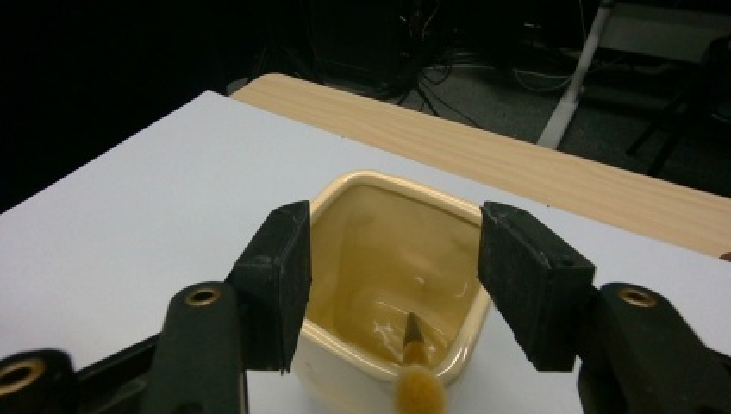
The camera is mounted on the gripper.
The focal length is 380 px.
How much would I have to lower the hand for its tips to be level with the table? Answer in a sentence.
To bring its tips level with the table, the hand must descend 14 centimeters.
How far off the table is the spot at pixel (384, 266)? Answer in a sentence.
Relative to the table, the height of the spot at pixel (384, 266) is 5 centimeters.
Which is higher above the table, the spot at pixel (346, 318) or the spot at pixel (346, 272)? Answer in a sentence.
Of the spot at pixel (346, 318) and the spot at pixel (346, 272), the spot at pixel (346, 272) is higher.
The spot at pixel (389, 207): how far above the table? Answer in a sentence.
Relative to the table, the height of the spot at pixel (389, 207) is 9 centimeters.
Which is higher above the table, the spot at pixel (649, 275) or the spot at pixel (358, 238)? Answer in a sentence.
Of the spot at pixel (649, 275) and the spot at pixel (358, 238), the spot at pixel (358, 238) is higher.
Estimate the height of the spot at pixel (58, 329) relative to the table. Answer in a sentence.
Measured up from the table, the spot at pixel (58, 329) is at 0 centimeters.
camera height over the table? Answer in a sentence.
The camera is 23 centimeters above the table.
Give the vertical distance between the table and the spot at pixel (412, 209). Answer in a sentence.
The spot at pixel (412, 209) is 10 centimeters above the table.
